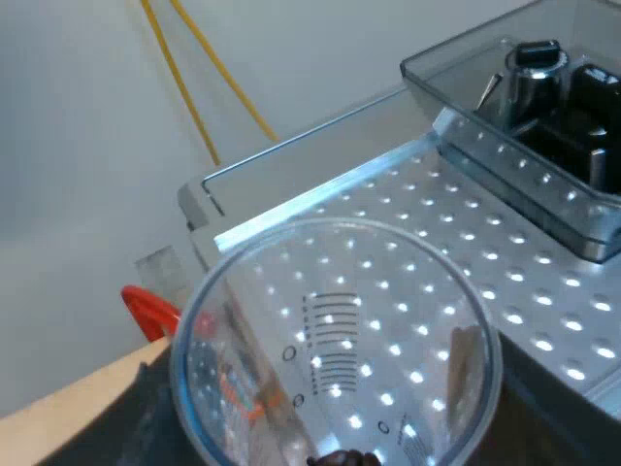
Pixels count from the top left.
> i need the depth for the spot at (x=76, y=227)
1: 215mm 2: 1157mm 3: 660mm 4: 376mm
2: 1157mm
> Of the bean hopper at (x=524, y=107) and the spot at (x=315, y=57), which lies nearer to the camera?
1: the bean hopper at (x=524, y=107) 2: the spot at (x=315, y=57)
1: the bean hopper at (x=524, y=107)
> what's the real distance the spot at (x=214, y=103) to the bean hopper at (x=524, y=107)
1: 469mm 2: 2760mm 3: 1528mm 4: 846mm
4: 846mm
> From the viewpoint of this shot, is the spot at (x=262, y=21) under 2000mm away?
1: Yes 2: No
1: Yes
> Range to the spot at (x=214, y=103)?
1: 2358mm 2: 1098mm 3: 238mm 4: 512mm
2: 1098mm
